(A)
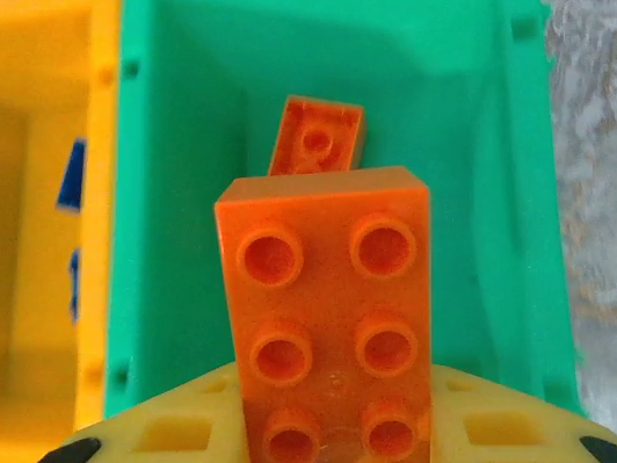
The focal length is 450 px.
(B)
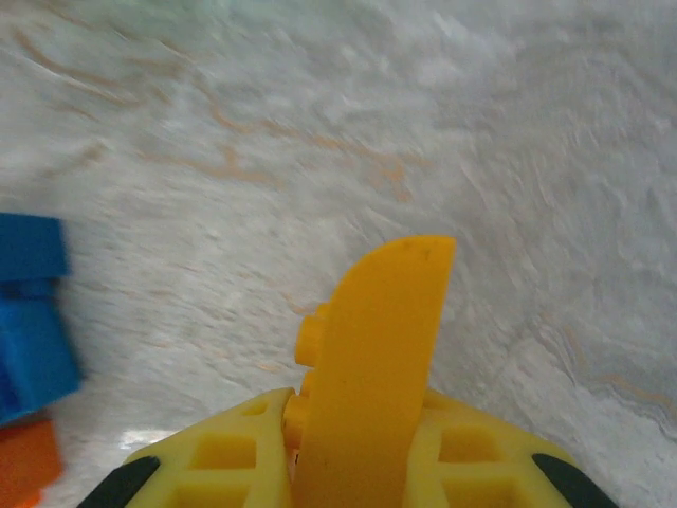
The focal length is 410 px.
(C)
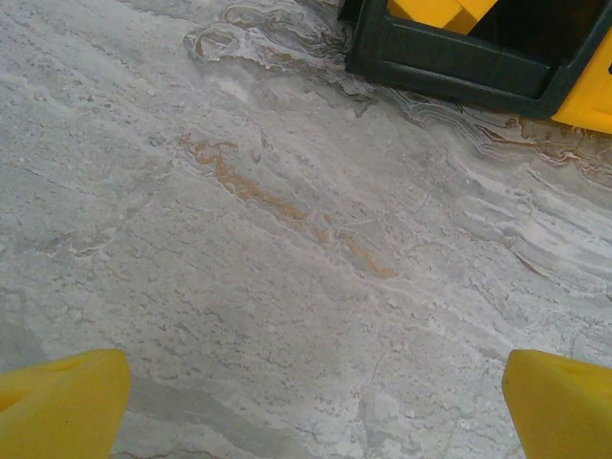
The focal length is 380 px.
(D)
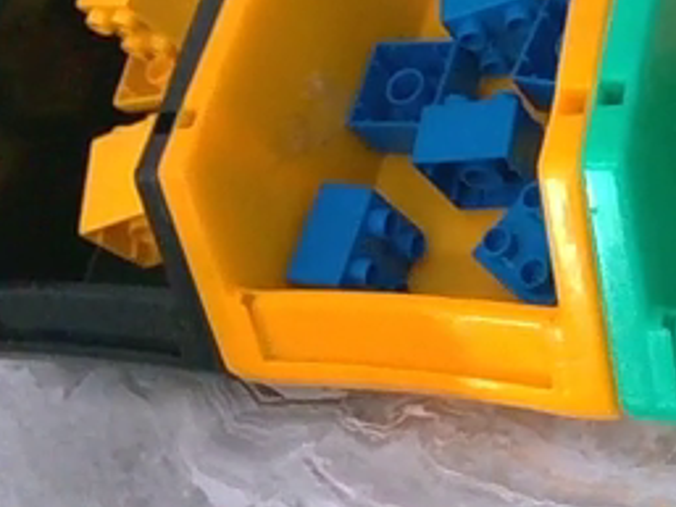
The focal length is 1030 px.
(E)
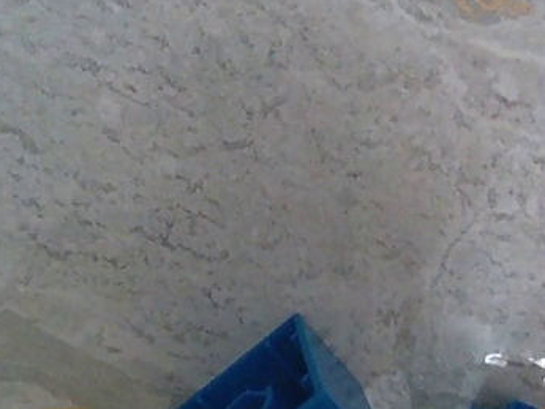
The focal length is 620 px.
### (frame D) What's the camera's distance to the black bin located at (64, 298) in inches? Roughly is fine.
14 inches

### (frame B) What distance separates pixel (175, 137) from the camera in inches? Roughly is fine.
5 inches

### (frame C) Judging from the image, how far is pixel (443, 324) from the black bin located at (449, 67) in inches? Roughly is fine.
5 inches

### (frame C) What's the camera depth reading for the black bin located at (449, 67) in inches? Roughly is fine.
7 inches

